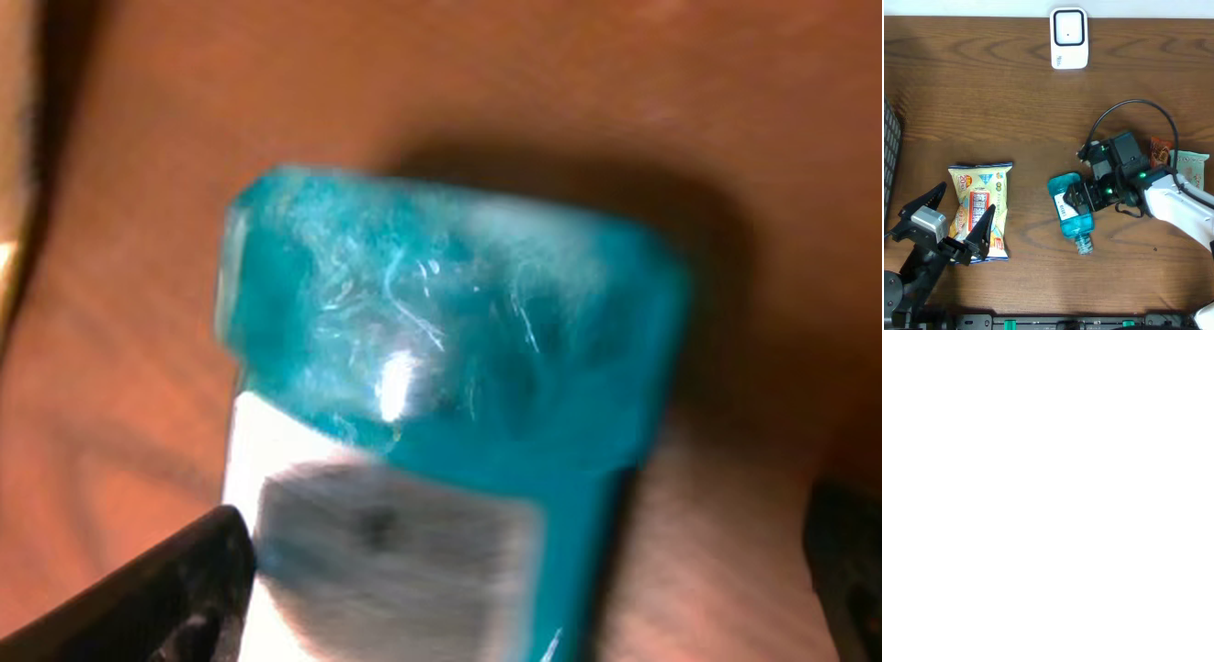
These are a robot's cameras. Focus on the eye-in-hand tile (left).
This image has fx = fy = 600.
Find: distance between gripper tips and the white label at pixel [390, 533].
1.9cm.
